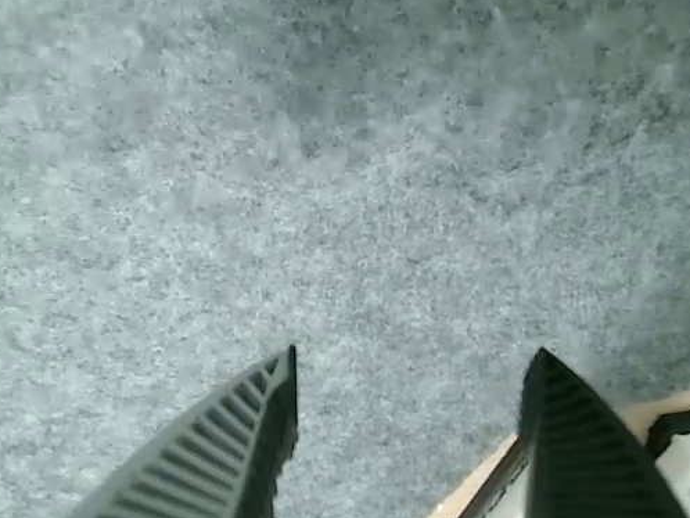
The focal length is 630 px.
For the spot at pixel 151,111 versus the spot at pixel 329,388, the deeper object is the spot at pixel 329,388.
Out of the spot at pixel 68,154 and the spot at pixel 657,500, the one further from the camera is the spot at pixel 68,154.
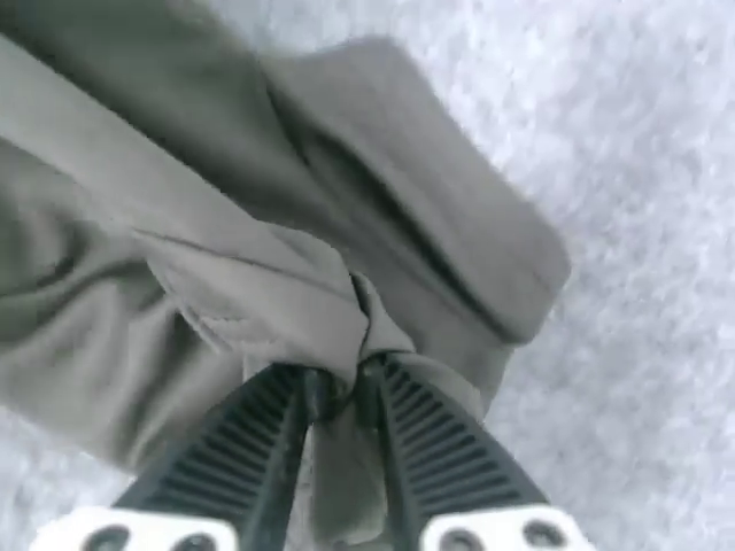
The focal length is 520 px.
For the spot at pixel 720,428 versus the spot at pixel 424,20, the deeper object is the spot at pixel 720,428.
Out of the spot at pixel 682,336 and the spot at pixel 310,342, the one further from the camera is the spot at pixel 682,336.
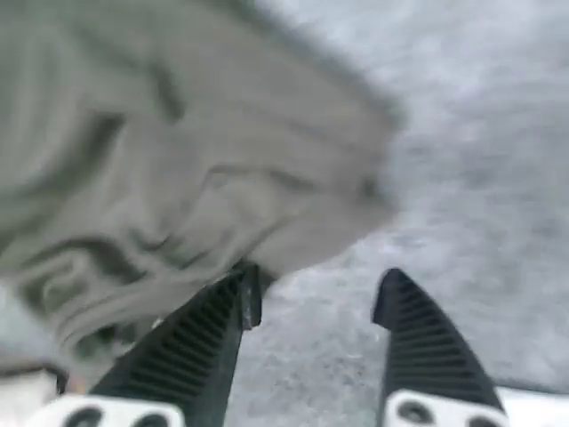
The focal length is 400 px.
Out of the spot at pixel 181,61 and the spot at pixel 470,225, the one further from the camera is the spot at pixel 470,225.
